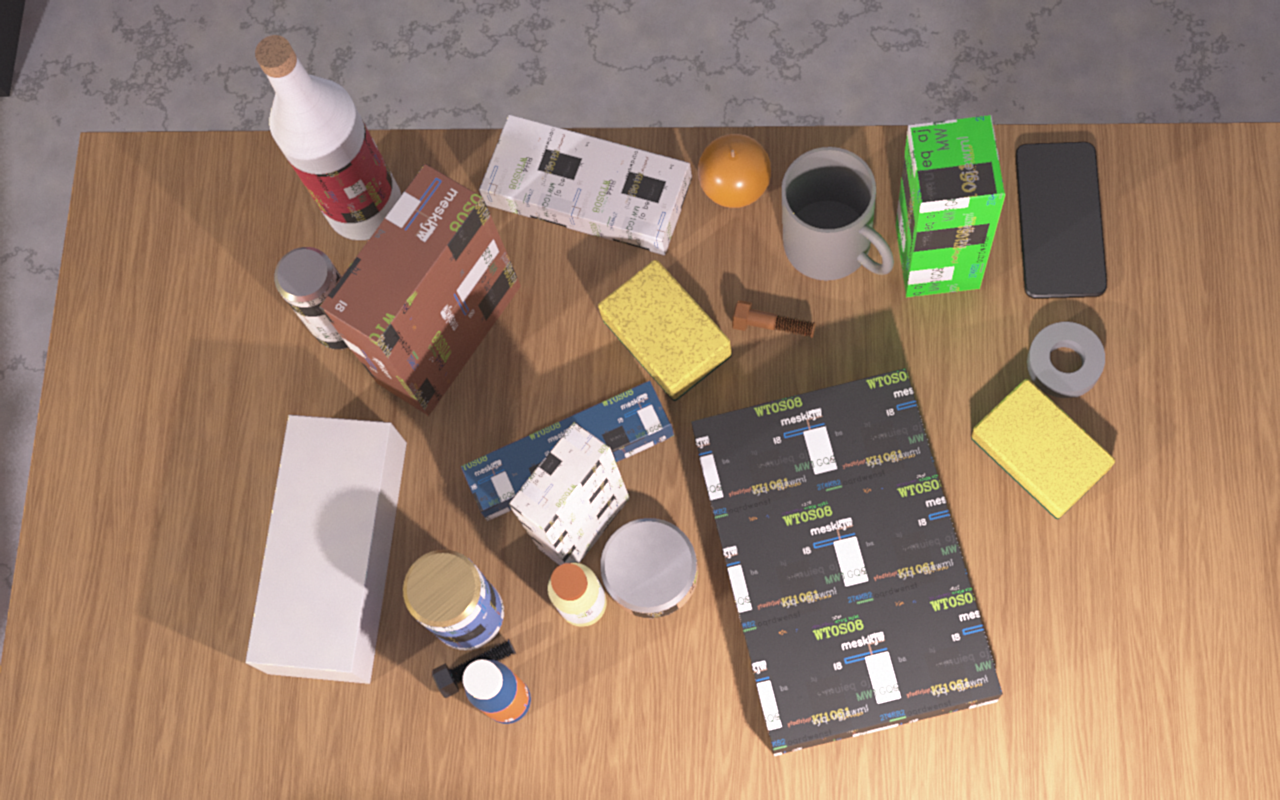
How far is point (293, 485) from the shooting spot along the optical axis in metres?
1.513

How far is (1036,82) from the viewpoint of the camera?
8.668 ft

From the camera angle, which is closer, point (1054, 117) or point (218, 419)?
point (218, 419)

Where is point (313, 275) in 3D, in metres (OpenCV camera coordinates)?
(-0.288, -0.110, 1.500)

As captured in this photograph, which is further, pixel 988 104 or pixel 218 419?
pixel 988 104

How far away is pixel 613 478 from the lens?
145.9 centimetres

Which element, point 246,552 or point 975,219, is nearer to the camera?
point 975,219

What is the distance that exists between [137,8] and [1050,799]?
2082 millimetres

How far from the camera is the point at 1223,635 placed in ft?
4.806

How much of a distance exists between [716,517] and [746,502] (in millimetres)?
29

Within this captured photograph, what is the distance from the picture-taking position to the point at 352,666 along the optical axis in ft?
4.787

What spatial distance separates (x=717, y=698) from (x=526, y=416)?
316 mm

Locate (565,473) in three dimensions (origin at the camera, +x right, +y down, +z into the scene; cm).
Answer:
(-6.1, 6.0, 138.5)

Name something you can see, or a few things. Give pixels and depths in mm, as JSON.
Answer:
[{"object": "bottle", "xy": [496, 691], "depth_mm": 1386}, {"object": "box", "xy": [844, 563], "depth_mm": 1464}]

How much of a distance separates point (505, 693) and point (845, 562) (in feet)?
1.023

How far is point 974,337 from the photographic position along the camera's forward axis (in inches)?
61.69

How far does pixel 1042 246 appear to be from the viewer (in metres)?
1.579

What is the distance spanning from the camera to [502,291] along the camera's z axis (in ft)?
5.208
